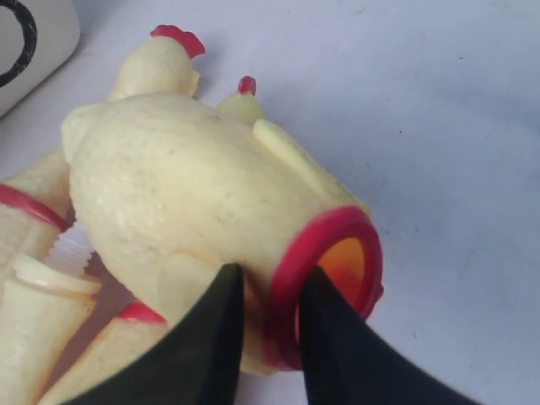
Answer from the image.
The depth of pixel (102, 316) is 23 cm.
When pixel (473, 78) and pixel (444, 318) are compared by camera distance, the farther is pixel (473, 78).
As far as I can tell, pixel (51, 102) is 32 cm from the camera.
